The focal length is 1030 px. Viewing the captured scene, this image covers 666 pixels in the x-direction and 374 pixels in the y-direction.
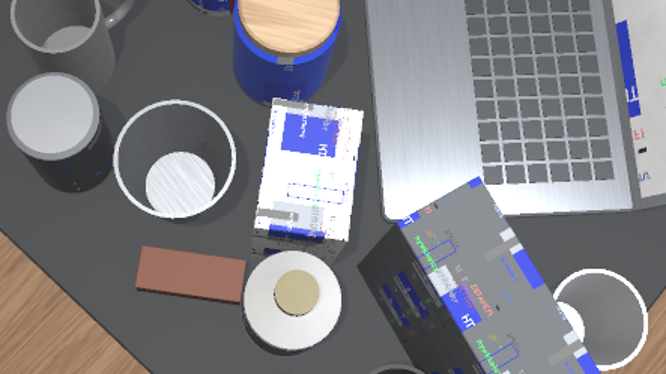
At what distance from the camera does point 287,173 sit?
70.5 cm

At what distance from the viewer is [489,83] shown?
0.880 meters

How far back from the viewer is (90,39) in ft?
2.484

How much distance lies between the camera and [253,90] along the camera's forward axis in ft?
2.745

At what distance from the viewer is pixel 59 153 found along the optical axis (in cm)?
72.0

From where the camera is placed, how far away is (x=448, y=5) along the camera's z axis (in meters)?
0.893

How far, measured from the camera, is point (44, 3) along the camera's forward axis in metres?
0.800

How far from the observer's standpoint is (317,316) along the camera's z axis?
0.713 meters

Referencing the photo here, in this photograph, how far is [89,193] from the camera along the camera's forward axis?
0.838 metres
